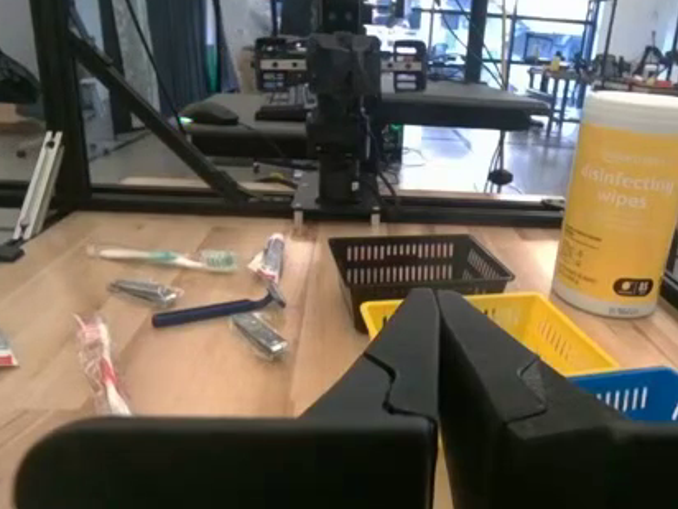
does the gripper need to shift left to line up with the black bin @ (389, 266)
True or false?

True

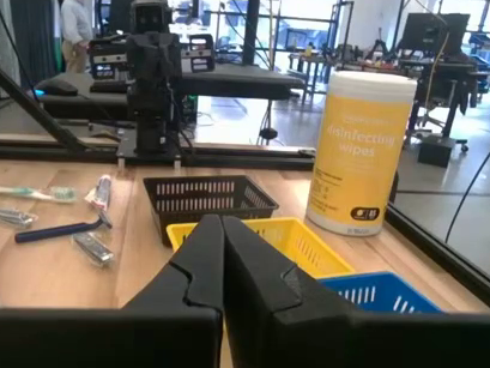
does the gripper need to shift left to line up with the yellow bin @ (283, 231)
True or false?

False

